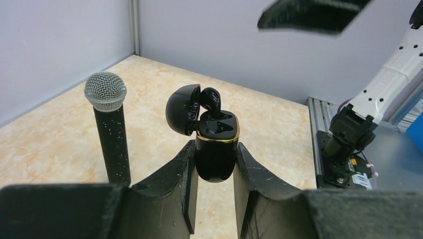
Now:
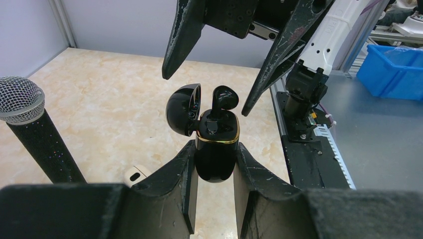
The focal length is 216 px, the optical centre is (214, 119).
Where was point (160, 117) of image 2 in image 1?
hidden
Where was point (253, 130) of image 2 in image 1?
[288, 162]
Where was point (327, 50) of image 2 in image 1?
[381, 99]
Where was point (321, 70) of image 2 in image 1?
[371, 118]
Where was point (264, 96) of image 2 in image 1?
[304, 132]
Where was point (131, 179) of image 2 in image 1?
hidden
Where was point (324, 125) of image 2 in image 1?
[364, 174]
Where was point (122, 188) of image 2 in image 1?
on the gripper
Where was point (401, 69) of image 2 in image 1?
out of view
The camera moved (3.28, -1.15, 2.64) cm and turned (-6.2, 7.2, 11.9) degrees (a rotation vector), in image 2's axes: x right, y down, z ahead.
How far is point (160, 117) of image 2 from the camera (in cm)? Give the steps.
Same point in image 1: hidden, so can't triangulate
Estimated depth ~ 53.8 cm
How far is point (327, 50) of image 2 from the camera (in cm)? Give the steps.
Same point in image 1: (381, 99)
Lens distortion: small
Without the rotation = (381, 99) rotated by (6.2, -7.2, -11.9) degrees = (335, 48)
Shift in x = 335 - 327 = 8 px, too small to triangulate
Estimated depth ~ 45.1 cm
